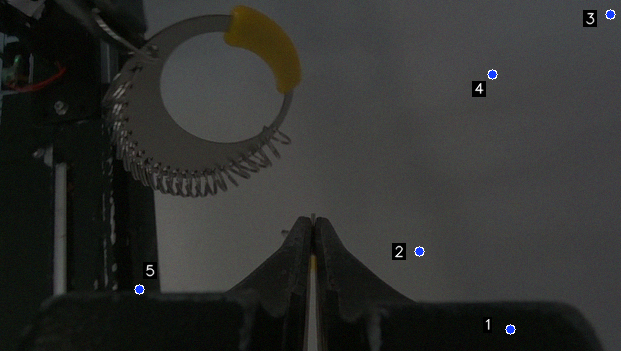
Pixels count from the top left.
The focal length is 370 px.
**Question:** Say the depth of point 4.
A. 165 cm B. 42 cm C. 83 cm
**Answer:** B.

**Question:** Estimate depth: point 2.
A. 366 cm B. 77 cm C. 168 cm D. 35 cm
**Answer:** D.

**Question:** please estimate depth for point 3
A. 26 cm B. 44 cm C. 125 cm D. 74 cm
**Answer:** B.

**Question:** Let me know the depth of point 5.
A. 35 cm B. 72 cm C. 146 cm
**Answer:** A.

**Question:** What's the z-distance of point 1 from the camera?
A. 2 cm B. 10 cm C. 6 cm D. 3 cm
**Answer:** D.

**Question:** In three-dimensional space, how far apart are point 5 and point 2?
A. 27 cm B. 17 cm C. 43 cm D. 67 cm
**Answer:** A.

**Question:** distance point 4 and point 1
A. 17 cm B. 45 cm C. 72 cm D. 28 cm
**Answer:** B.

